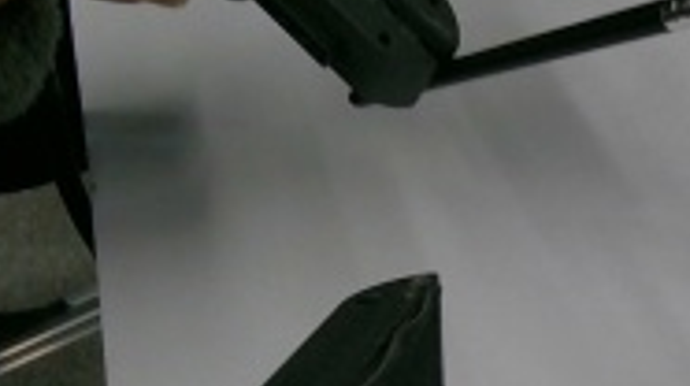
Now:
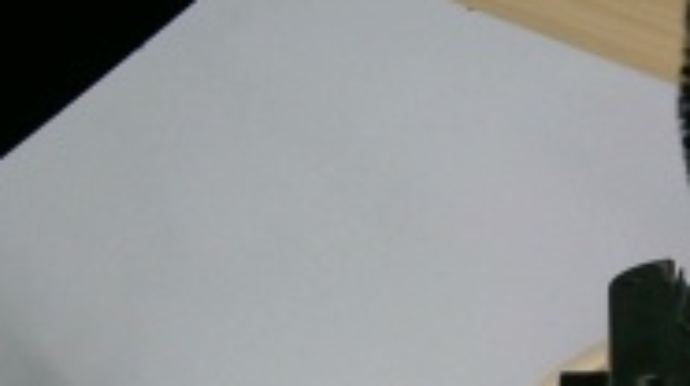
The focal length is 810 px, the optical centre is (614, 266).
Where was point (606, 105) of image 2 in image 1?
out of view
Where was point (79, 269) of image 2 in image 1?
out of view
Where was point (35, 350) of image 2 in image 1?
out of view
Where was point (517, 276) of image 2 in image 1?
out of view
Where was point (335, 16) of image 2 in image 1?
out of view
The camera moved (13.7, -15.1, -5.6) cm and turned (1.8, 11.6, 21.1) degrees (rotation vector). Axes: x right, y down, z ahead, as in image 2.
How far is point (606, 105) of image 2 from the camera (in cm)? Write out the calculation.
In image 1: out of view, so can't triangulate
Depth by eye ~ 39.0 cm
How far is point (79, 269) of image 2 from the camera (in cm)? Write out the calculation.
In image 1: out of view, so can't triangulate
Depth by eye ~ 42.5 cm
